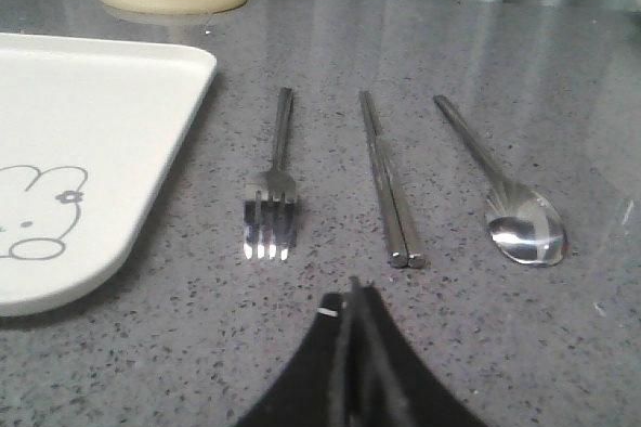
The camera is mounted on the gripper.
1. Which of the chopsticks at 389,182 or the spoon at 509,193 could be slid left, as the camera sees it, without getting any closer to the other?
the chopsticks
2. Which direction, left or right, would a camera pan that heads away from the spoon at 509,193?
left
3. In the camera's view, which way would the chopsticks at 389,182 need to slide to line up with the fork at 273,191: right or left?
left
